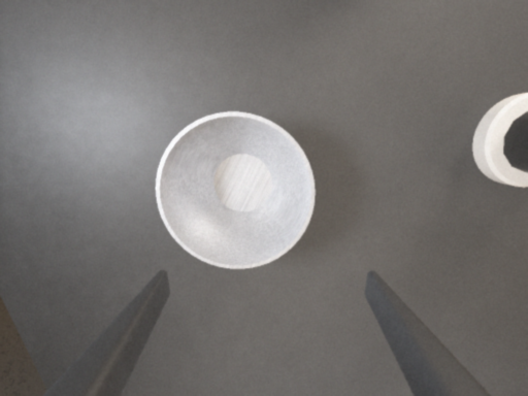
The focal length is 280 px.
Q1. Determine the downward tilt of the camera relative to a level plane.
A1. About 78 deg

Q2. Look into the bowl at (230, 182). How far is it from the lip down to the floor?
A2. About 62 mm

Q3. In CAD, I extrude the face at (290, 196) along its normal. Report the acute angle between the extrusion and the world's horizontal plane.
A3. About 36 deg

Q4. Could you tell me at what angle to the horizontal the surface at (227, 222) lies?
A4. About 48 deg

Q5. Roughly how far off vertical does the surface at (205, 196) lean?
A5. About 43 deg

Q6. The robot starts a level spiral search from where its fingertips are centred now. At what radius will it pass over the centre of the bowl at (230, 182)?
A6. About 39 mm

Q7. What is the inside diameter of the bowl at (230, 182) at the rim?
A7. About 131 mm

